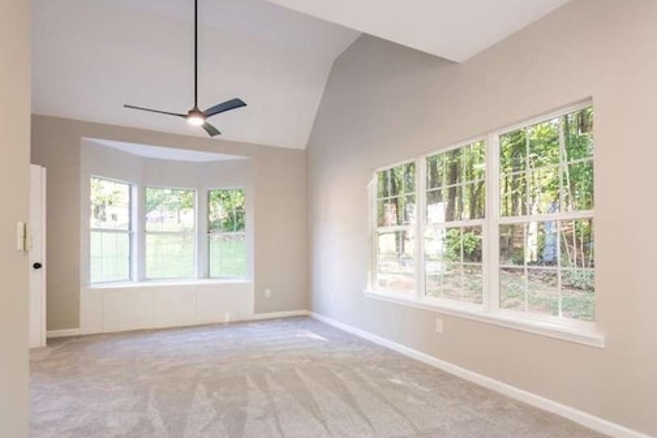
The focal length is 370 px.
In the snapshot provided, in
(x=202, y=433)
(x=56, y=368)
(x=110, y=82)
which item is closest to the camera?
(x=202, y=433)

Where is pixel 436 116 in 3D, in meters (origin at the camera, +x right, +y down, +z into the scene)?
(1.06, -1.01, 3.79)

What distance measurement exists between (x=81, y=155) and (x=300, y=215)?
3.33 m

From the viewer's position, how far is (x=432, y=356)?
146 inches

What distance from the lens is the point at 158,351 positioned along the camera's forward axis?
4087mm

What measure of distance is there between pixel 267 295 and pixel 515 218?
411 cm

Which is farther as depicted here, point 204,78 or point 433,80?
point 204,78

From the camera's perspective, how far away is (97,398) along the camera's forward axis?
278cm

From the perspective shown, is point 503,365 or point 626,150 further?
point 503,365

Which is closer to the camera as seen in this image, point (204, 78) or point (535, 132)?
point (535, 132)

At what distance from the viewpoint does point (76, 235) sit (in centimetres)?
481

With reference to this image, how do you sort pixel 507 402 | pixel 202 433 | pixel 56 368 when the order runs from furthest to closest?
pixel 56 368 > pixel 507 402 > pixel 202 433

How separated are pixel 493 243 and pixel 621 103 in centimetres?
132

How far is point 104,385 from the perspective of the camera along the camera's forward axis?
305 cm

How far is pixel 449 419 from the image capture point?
8.40 feet

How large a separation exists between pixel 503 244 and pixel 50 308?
17.7ft

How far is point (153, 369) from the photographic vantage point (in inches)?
136

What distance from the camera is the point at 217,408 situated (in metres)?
2.64

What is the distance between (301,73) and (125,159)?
3.03 metres

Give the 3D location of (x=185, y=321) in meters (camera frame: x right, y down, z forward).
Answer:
(-2.20, 1.58, 5.49)

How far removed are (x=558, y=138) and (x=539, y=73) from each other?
51 centimetres

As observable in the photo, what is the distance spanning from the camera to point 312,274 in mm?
6219

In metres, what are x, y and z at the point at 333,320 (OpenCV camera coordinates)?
(0.06, 1.53, 5.49)
